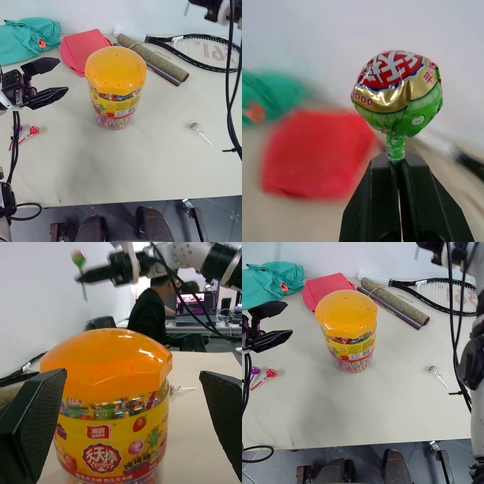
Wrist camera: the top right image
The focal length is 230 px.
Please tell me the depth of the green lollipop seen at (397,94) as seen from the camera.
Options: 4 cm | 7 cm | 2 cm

7 cm

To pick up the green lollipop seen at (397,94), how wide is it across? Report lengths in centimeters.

3 cm.

